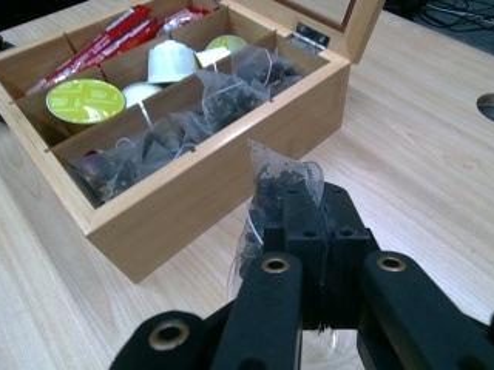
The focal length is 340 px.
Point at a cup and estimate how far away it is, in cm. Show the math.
Position in the image: (172, 57)
Endpoints: (148, 61), (195, 61)
Size in the image = 195 − 148 = 47 px
Physical size ≈ 3.9 cm
Distance = focal length × physical size / size in the image = 340 × 3.9 / 47 = 28.2 cm
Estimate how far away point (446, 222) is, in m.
0.267
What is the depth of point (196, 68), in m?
0.299
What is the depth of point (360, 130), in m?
0.331
